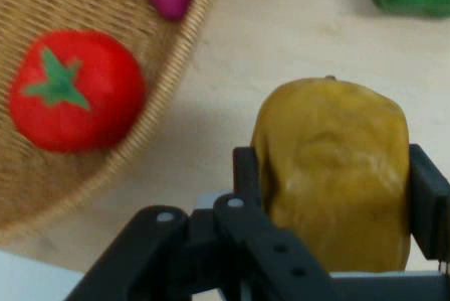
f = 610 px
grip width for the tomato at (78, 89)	0.08 meters
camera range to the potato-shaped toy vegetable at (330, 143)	0.18 meters
